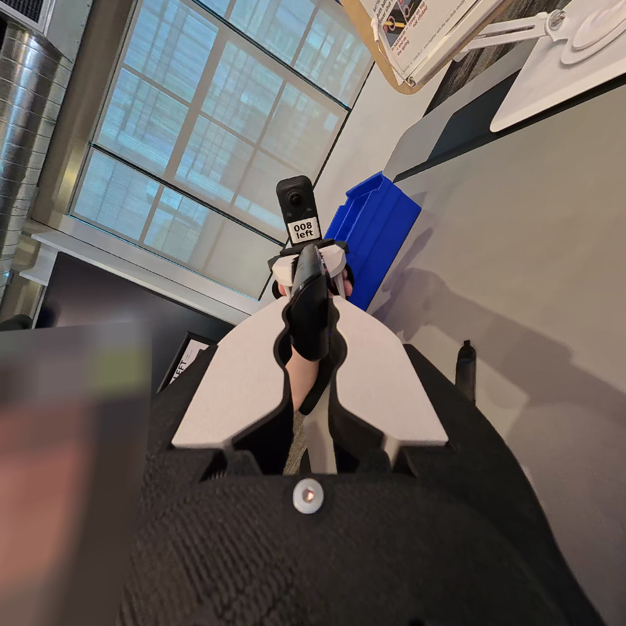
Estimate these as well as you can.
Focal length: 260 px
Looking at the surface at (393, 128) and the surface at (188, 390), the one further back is the surface at (393, 128).
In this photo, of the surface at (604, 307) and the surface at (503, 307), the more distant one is the surface at (503, 307).
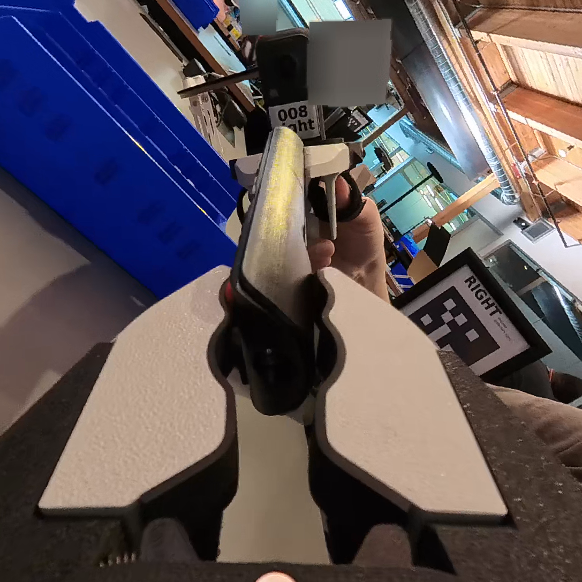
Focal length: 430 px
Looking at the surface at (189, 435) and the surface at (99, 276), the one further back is the surface at (99, 276).
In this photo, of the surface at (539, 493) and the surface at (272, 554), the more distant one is the surface at (272, 554).
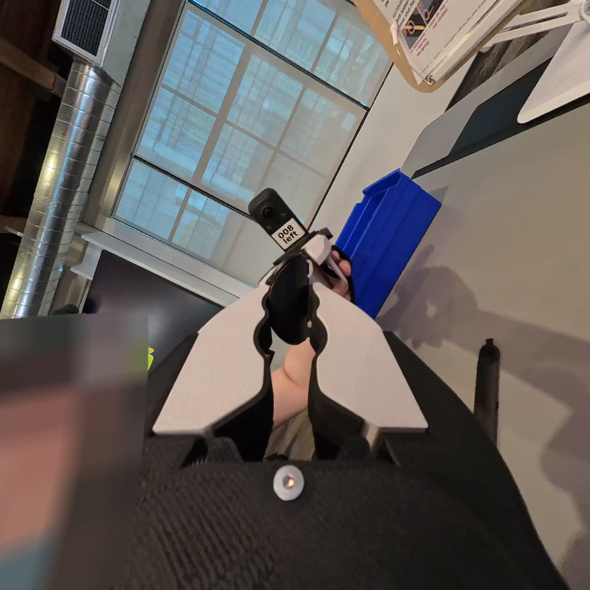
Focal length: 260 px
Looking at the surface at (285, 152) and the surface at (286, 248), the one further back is the surface at (285, 152).
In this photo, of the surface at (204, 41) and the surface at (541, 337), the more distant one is the surface at (204, 41).
